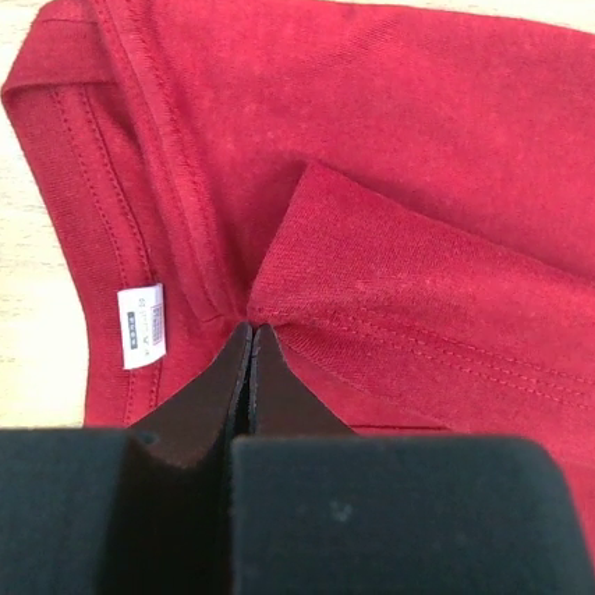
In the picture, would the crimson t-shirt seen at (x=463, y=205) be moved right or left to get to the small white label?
left
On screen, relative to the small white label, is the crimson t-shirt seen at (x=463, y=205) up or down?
up
